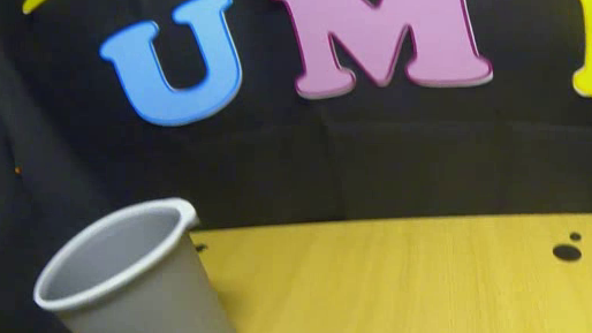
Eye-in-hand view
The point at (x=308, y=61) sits 625 mm from the camera.
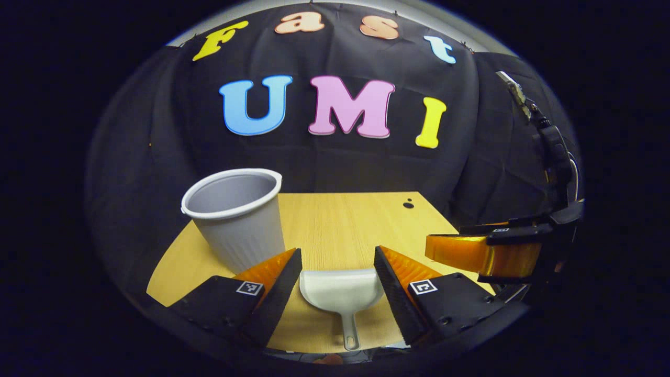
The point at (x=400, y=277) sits 88 mm from the camera.
